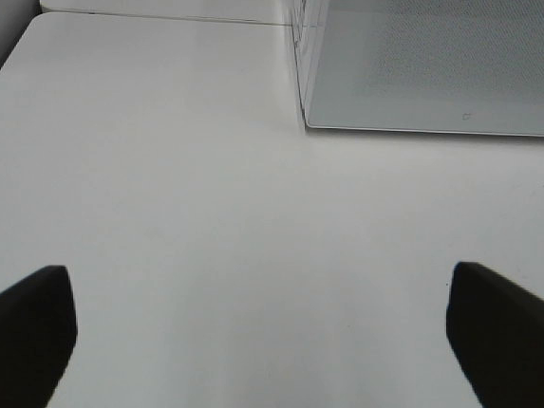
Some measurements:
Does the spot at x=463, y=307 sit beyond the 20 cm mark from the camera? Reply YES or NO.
NO

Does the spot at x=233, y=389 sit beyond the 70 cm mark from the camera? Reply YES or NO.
NO

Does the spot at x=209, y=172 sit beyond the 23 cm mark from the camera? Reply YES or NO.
YES

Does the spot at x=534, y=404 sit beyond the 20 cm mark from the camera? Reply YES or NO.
NO

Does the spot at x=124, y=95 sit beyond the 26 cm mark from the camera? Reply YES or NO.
YES

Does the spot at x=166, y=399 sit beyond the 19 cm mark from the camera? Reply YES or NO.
YES

